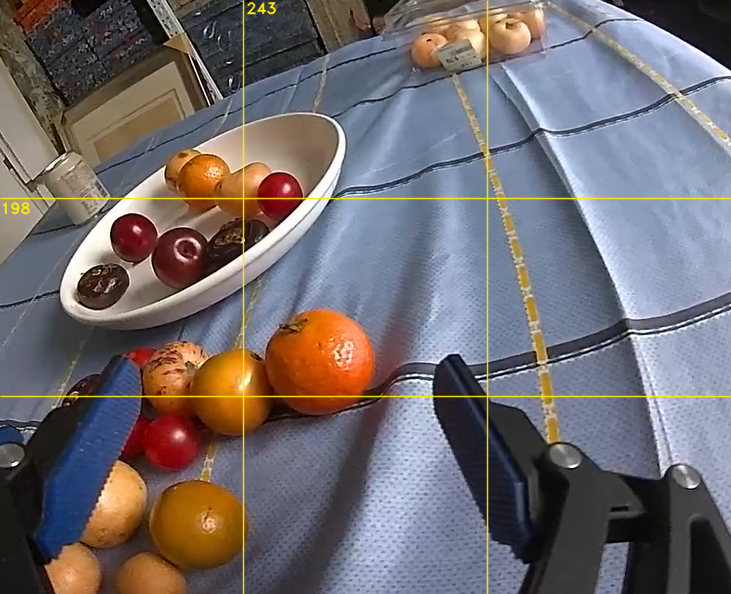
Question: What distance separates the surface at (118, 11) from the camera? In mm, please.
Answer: 1185 mm.

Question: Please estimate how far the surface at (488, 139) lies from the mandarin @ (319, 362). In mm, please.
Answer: 210 mm.

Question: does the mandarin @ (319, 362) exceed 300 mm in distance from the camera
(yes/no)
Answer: No.

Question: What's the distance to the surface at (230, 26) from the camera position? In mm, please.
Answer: 1211 mm.

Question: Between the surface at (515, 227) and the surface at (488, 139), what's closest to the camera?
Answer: The surface at (515, 227).

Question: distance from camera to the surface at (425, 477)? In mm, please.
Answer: 160 mm.

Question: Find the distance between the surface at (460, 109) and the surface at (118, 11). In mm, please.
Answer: 1467 mm.

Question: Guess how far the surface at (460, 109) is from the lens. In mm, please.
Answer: 351 mm.

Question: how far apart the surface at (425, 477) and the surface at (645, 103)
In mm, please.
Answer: 279 mm.

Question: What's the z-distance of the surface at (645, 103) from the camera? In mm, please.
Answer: 260 mm.

